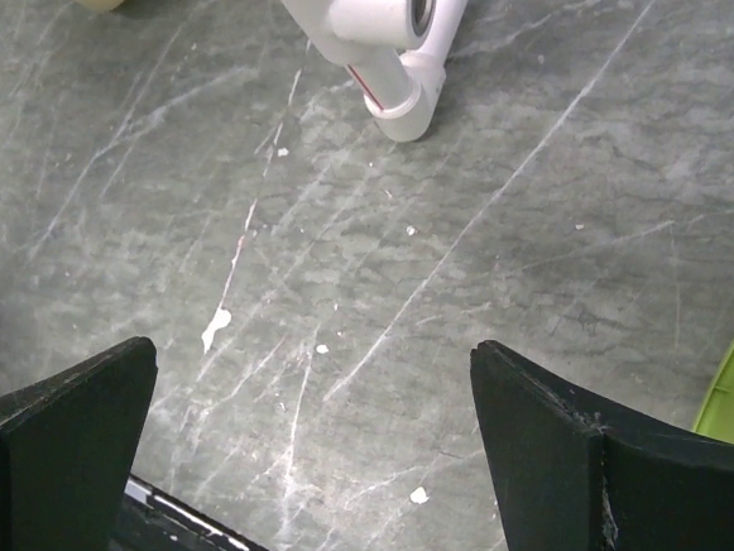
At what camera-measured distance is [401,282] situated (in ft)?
1.140

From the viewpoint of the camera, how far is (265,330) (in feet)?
1.217

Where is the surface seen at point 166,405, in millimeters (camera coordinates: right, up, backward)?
(-145, -94, -386)

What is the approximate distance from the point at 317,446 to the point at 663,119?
0.920 ft

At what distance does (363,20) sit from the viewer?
0.209m

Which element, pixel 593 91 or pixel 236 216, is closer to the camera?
pixel 593 91

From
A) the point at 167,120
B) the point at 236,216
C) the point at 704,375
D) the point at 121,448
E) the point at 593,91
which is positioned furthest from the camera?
the point at 167,120

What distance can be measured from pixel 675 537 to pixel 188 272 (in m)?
0.374

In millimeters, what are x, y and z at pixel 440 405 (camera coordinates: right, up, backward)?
(43, -77, -329)

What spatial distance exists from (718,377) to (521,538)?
0.739 feet

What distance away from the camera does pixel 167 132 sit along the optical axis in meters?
0.423

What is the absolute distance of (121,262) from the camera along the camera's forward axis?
0.417 metres

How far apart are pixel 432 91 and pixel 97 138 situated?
28.8 centimetres

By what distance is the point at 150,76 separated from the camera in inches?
17.23

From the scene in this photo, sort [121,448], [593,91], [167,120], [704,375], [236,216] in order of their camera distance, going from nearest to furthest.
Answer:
[121,448] < [704,375] < [593,91] < [236,216] < [167,120]

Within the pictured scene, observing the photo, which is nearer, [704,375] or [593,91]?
[704,375]

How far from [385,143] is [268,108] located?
0.318ft

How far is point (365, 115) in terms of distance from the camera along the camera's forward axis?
1.225 feet

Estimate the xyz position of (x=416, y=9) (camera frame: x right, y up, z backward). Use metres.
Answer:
(0.018, 0.101, -0.210)

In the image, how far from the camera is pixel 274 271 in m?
0.376

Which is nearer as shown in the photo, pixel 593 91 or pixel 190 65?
pixel 593 91

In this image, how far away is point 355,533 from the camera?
331 millimetres

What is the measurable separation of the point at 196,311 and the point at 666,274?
0.298m
